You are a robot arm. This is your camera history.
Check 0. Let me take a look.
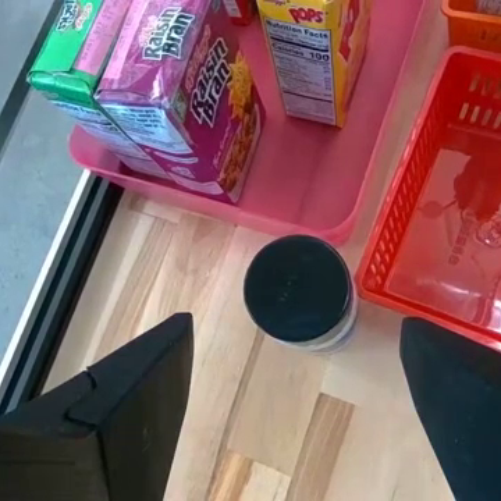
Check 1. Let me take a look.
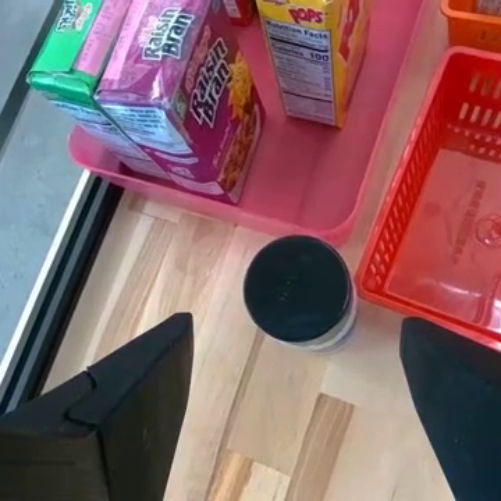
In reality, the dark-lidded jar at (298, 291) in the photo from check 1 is 46mm wide.
